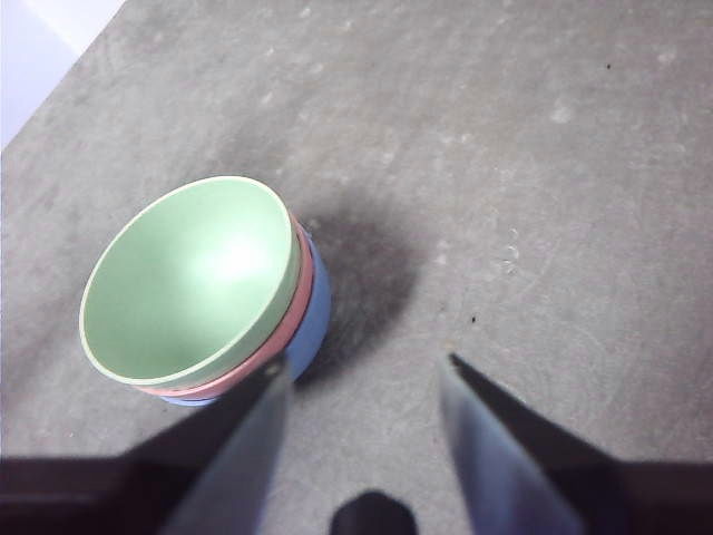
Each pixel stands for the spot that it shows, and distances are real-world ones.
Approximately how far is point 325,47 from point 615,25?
30.1 cm

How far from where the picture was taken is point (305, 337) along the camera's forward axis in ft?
1.08

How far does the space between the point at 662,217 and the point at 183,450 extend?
0.34m

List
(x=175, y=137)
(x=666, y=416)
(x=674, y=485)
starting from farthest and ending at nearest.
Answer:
(x=175, y=137) > (x=666, y=416) > (x=674, y=485)

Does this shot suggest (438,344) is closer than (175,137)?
Yes

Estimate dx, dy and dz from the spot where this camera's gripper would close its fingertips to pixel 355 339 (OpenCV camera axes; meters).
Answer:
(-0.007, 0.030, 0.245)

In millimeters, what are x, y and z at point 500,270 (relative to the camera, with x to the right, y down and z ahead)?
(97, 3, 359)

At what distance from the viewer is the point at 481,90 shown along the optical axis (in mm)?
451

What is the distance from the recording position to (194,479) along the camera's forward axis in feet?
0.24

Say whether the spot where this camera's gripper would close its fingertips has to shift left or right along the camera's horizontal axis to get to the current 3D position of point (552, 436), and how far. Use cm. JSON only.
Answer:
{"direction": "right", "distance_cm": 3.3}

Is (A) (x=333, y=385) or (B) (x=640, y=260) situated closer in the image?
(B) (x=640, y=260)

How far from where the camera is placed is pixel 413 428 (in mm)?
331

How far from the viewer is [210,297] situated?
0.41 meters

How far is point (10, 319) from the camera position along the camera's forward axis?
552 millimetres

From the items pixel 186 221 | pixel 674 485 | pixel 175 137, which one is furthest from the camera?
pixel 175 137

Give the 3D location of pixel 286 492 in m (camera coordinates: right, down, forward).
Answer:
(-0.053, 0.154, 0.343)

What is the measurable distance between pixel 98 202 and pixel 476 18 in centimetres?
46.8

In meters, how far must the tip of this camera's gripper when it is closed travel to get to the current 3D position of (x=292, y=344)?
0.19

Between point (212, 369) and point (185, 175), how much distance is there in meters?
0.34

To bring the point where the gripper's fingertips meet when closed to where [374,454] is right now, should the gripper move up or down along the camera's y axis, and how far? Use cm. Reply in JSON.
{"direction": "down", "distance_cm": 9.9}

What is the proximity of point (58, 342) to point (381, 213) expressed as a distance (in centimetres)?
35.0

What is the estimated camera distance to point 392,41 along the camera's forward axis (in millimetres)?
535

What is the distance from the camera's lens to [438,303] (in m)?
0.37

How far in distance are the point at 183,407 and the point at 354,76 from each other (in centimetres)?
36.4

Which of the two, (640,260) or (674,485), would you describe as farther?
(640,260)

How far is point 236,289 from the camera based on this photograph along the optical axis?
41.3 centimetres

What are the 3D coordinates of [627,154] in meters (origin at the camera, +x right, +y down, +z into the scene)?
(0.190, -0.081, 0.365)
